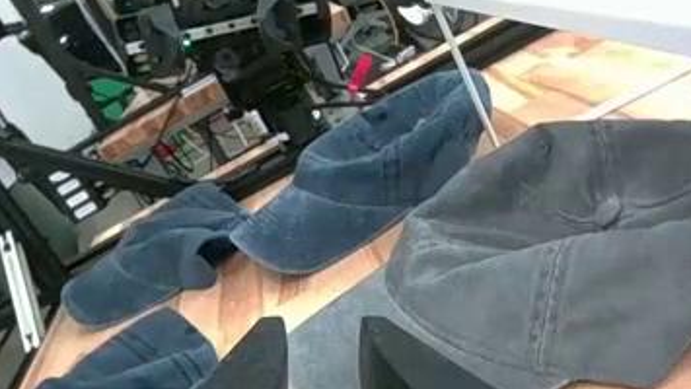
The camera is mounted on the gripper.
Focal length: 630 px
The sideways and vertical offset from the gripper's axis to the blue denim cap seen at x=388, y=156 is 8.0 cm right and 5.5 cm down.
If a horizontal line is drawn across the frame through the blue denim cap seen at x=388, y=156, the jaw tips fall below it.
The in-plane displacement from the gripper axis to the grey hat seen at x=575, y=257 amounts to 12.6 cm right and 5.0 cm down.
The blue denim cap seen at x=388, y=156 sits 41.3 cm from the gripper's fingertips.
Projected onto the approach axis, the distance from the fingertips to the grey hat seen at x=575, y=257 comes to 16.9 cm.
